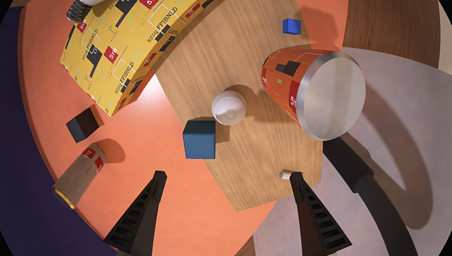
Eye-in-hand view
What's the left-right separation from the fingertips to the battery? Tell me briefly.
For the battery: 10.5 cm to the right.
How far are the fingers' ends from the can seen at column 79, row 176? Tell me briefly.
Approximately 25.5 cm.
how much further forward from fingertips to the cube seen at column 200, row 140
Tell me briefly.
About 7.3 cm.
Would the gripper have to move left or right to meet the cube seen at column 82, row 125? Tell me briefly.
From what I can see, left.
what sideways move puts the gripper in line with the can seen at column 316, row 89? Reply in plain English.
5.8 cm to the right to line up with the can seen at column 316, row 89.
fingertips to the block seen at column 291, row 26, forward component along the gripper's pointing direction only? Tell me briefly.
About 12.5 cm.
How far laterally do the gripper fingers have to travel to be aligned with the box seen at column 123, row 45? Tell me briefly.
It comes to 11.3 cm to the left.
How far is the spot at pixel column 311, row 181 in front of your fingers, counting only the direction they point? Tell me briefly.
Estimated 9.8 cm.
